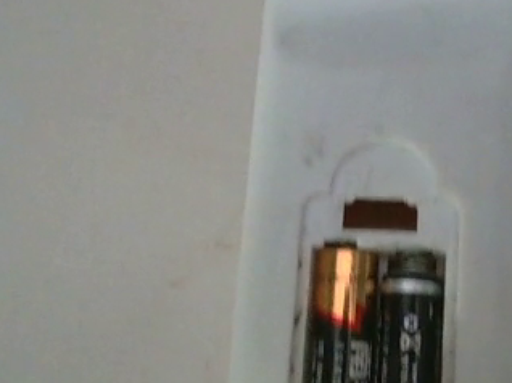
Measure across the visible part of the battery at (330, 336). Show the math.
True size ≈ 1.1 cm
Edge pixels: (306, 335), (375, 338)
Apparent size = √((375 − 306)² + (338 − 335)²) = 69 px
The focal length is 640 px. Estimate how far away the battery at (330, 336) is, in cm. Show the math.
Distance from the camera = focal length × true size / apparent size = 640 × 1.1 / 69 = 10.2 cm
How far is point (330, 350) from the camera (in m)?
0.099
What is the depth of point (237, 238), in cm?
12.4
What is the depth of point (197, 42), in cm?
13.3
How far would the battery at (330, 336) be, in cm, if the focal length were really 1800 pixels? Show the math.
Distance from the camera = focal length × true size / apparent size = 1800 × 1.1 / 69 = 28.7 cm
